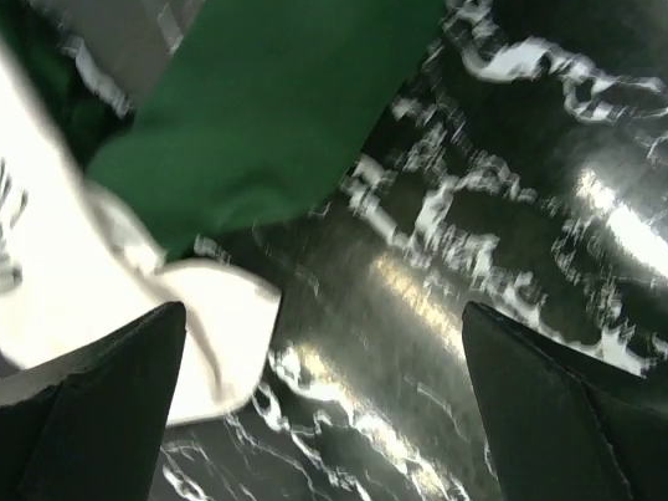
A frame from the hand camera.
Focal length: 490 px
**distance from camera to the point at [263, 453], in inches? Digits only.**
13.8

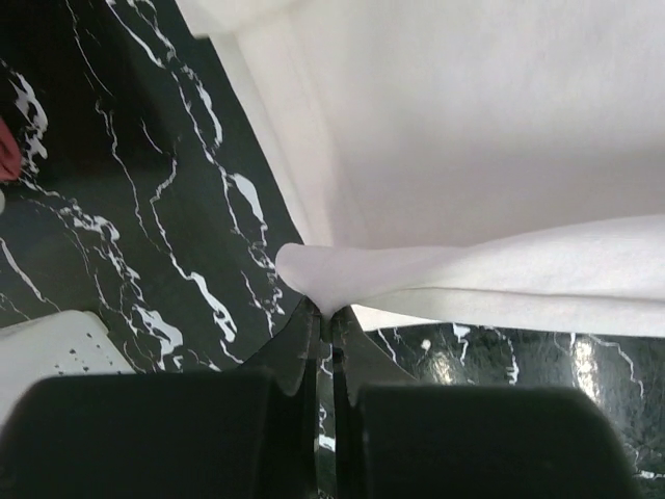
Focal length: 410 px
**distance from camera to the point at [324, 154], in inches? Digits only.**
6.7

